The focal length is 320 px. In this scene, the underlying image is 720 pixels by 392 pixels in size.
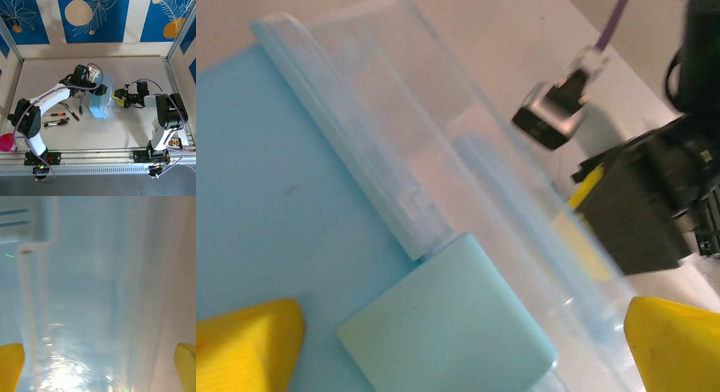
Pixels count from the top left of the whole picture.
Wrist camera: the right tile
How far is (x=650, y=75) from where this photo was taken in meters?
0.546

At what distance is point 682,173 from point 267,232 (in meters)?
0.227

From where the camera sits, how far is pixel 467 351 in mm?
101

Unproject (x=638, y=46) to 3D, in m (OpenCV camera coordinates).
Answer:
(0.303, -0.252, 0.536)

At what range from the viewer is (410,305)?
10.2cm

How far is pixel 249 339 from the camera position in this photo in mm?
72

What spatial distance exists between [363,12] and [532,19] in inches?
9.16

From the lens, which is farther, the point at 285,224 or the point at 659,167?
the point at 659,167

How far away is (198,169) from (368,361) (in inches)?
3.25

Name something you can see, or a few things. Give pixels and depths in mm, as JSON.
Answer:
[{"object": "light-blue latch block", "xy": [441, 326], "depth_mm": 102}]

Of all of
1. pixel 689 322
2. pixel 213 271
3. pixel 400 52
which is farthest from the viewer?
pixel 400 52

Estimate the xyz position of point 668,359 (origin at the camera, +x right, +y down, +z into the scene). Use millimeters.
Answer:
(50, 39, 76)

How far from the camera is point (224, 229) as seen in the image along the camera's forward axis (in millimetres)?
101

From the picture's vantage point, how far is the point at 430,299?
10.4 centimetres

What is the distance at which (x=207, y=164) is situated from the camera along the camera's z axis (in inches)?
4.12

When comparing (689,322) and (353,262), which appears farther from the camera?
(353,262)

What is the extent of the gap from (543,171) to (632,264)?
0.648 feet

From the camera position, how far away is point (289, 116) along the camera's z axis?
0.112m
